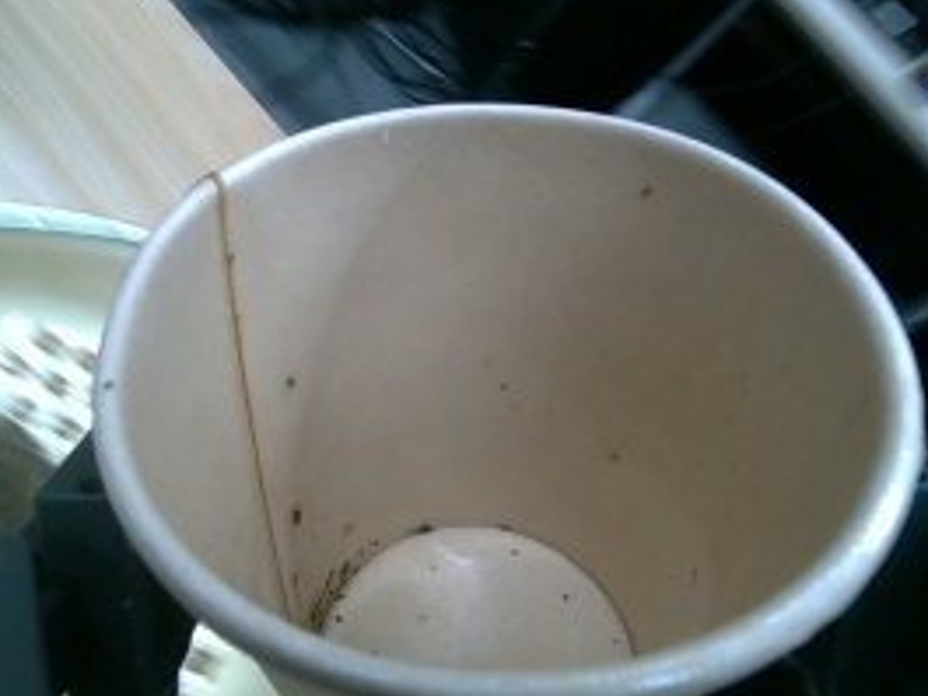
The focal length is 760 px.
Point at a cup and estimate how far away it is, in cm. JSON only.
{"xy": [509, 403], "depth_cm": 12.1}
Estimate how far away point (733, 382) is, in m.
0.09
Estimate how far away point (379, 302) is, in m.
0.10
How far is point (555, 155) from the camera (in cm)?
9.2
